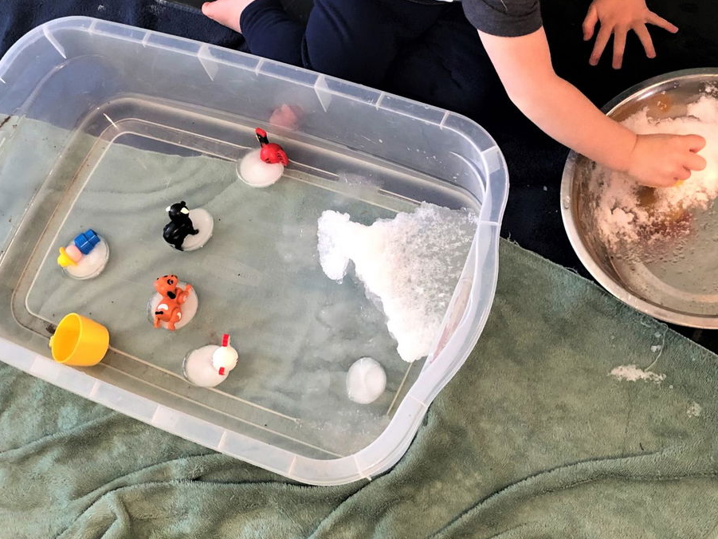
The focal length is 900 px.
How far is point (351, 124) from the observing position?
1095 millimetres

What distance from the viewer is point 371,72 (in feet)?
3.59

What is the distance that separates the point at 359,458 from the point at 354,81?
0.47 metres

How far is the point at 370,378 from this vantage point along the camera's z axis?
3.47 feet

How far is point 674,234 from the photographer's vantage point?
1.01 meters

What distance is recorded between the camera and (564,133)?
36.3 inches

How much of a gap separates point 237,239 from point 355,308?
177mm

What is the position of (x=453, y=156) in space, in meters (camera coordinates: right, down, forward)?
(0.11, -0.13, 1.05)

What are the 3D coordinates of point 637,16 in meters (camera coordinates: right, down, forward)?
(0.34, -0.31, 1.10)

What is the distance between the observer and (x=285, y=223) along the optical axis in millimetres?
1140

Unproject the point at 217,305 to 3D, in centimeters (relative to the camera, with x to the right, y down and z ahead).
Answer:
(-17, 4, 112)

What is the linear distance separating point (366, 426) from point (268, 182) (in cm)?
33

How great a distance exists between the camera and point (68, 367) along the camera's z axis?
0.95m

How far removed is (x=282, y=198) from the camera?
45.3 inches

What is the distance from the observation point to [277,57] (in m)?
1.15

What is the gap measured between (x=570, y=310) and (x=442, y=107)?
30 cm

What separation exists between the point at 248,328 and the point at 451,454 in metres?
0.29

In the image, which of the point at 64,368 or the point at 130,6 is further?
the point at 130,6

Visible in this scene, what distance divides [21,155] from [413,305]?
535 millimetres

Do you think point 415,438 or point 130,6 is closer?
point 415,438
